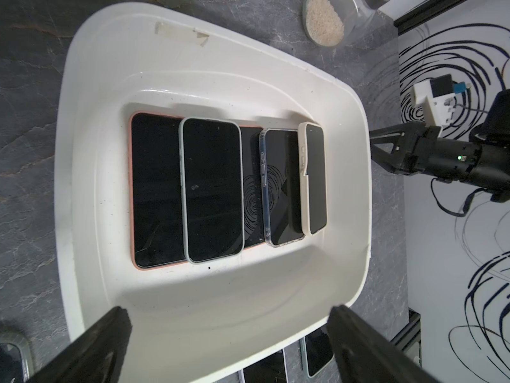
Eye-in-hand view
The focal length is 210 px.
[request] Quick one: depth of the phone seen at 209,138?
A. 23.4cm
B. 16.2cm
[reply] A
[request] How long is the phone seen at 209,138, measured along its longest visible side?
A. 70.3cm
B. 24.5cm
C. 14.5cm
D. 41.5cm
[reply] C
